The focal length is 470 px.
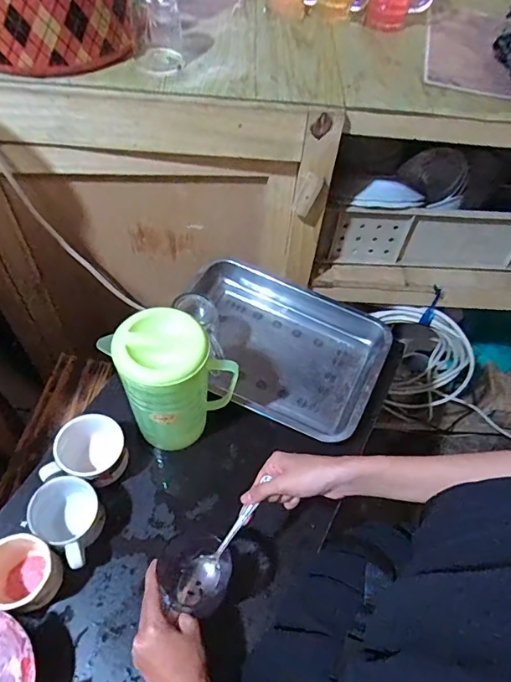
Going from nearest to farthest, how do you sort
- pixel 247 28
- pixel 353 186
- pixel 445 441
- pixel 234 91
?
pixel 234 91 < pixel 247 28 < pixel 353 186 < pixel 445 441

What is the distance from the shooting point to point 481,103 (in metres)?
0.766

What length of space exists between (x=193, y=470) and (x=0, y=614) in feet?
0.918

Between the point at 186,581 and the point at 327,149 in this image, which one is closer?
the point at 186,581

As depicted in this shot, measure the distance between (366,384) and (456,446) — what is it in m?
1.005

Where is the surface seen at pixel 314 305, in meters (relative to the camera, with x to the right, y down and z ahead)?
(0.106, -0.058, 0.857)

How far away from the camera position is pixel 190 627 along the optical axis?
0.461 m

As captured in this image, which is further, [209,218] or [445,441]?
[445,441]

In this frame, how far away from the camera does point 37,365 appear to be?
3.561ft

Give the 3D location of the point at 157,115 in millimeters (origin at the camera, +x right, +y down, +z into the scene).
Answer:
(-137, -310, 697)

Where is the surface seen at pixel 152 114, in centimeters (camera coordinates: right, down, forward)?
(-14.3, -31.1, 69.7)

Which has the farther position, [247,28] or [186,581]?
[247,28]

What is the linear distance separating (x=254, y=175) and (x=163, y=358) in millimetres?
397

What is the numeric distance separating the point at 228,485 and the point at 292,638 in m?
0.270

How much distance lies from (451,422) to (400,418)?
0.194m

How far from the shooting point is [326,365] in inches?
31.33

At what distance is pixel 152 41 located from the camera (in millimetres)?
727

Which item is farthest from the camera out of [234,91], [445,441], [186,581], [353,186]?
[445,441]

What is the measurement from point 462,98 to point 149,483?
75.2cm

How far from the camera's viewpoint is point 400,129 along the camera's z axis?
2.403ft

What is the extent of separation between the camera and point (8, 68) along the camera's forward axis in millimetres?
672

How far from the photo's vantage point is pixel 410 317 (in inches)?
41.53

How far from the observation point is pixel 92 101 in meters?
0.692
